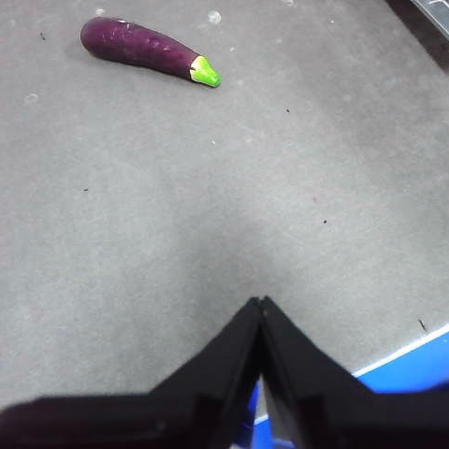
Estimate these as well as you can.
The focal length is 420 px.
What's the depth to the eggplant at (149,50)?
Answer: Its depth is about 449 mm.
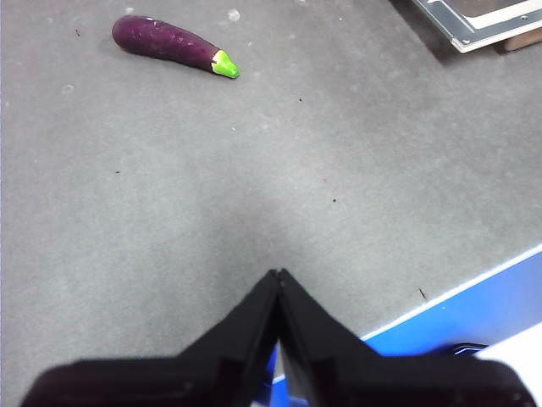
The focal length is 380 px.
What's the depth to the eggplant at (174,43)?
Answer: Its depth is about 448 mm.
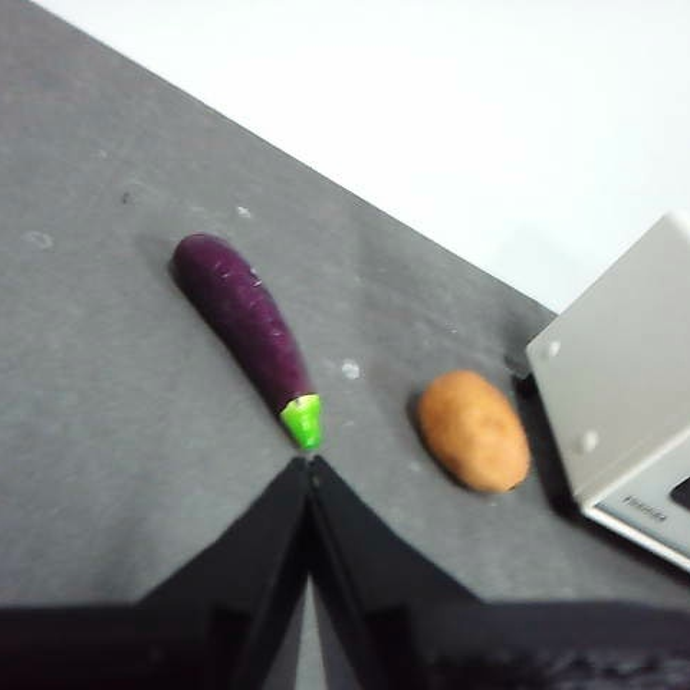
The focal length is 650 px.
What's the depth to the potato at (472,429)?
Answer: Its depth is about 435 mm.
